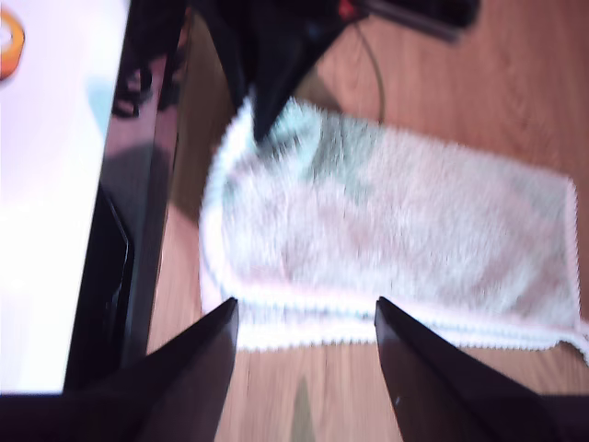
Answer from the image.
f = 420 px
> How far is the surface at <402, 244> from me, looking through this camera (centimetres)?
25.8 centimetres.
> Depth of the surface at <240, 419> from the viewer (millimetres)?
201 millimetres.
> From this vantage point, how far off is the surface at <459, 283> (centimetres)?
26.7 centimetres.
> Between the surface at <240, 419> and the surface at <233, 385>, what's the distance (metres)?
0.016 metres.
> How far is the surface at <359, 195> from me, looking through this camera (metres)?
0.256 metres.
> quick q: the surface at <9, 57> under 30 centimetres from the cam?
Yes.
